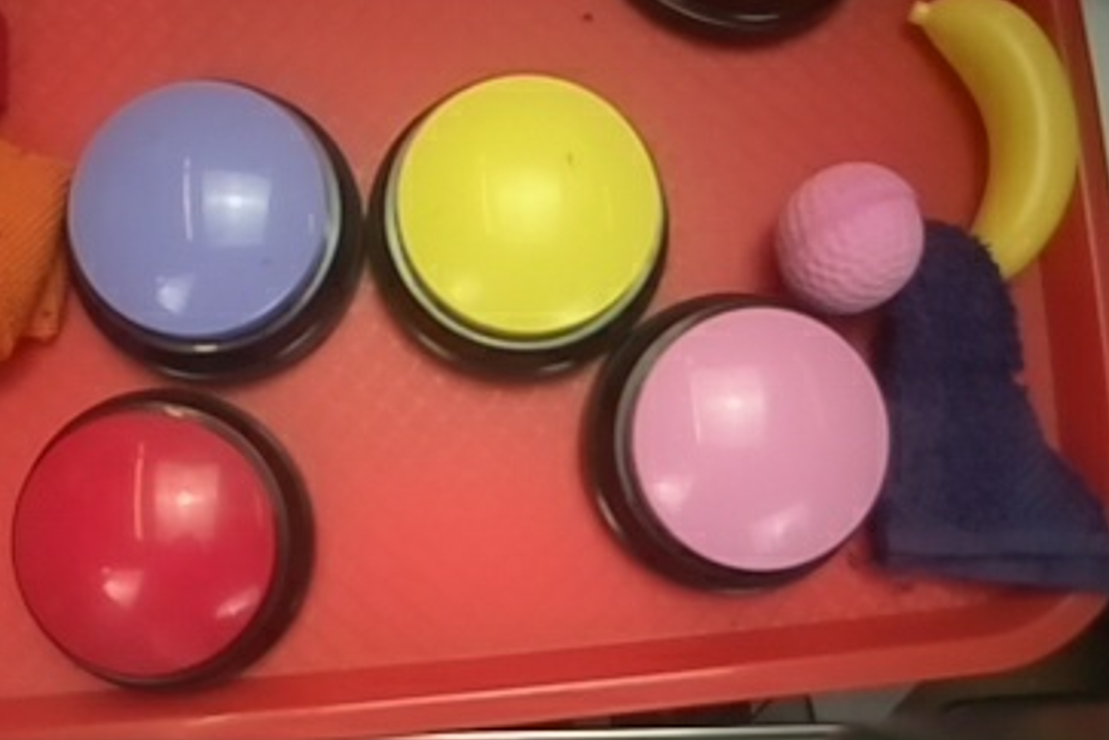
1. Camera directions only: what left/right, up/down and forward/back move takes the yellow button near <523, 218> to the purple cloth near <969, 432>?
right 5.2in / down 2.1in / forward 0.9in
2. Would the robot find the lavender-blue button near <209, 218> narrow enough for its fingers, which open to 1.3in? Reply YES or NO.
NO
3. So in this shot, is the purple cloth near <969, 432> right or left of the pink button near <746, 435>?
right
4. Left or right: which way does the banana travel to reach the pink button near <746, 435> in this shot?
left
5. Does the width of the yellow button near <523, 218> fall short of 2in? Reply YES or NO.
NO
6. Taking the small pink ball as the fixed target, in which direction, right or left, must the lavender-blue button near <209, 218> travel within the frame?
right
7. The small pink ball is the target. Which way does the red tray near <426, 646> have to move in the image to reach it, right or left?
right
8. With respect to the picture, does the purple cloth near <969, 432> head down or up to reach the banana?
up
